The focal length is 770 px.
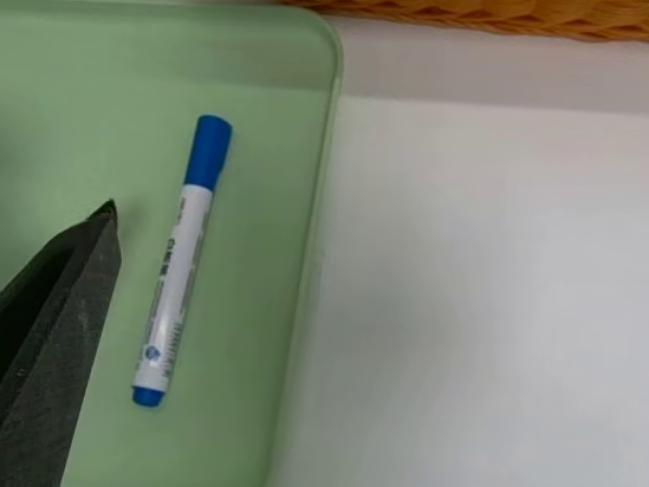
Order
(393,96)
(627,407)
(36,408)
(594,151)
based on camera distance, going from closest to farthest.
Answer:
(36,408)
(627,407)
(594,151)
(393,96)

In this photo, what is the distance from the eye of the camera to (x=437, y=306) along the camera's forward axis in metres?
0.359

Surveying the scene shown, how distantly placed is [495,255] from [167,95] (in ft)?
0.639

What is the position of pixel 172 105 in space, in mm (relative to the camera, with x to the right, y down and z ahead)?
(-81, -73, 416)

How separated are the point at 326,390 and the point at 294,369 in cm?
1.8

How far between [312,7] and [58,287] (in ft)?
1.124

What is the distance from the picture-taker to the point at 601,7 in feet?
1.140

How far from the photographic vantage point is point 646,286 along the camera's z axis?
34.7 centimetres

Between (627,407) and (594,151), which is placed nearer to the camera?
(627,407)

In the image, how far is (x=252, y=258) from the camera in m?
0.380

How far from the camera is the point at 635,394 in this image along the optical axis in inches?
13.08

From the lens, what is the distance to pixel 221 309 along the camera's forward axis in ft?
1.227

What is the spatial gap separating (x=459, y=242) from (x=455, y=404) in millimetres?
77

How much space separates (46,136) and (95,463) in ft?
0.587

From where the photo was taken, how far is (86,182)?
1.340 ft

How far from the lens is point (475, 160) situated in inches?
15.00

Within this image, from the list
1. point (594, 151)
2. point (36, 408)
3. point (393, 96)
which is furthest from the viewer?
point (393, 96)

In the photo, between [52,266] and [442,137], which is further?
[442,137]

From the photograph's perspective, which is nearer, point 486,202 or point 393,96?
point 486,202

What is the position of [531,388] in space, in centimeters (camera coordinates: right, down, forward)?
(9.3, 6.5, 34.0)

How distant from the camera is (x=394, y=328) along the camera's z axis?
1.179ft

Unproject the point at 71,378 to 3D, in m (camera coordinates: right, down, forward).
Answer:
(-0.033, 0.018, 0.100)

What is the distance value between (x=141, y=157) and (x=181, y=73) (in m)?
0.052
